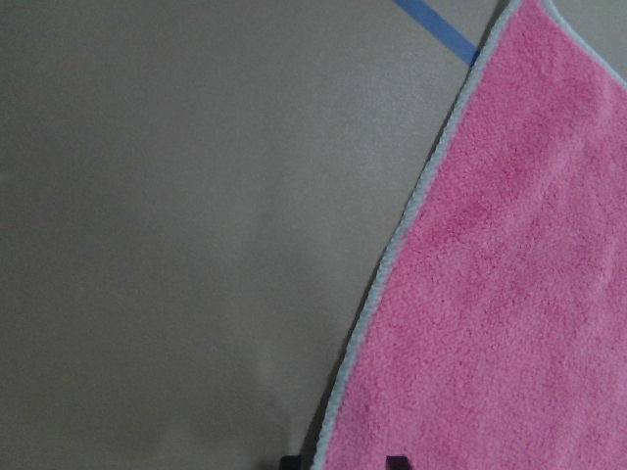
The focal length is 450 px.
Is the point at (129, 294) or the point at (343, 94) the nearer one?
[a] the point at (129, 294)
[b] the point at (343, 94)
a
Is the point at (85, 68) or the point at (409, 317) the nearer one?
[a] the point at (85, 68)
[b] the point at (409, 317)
a
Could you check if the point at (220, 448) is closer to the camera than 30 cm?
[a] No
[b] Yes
b
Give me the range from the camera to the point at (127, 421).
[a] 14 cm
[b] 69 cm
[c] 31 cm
a
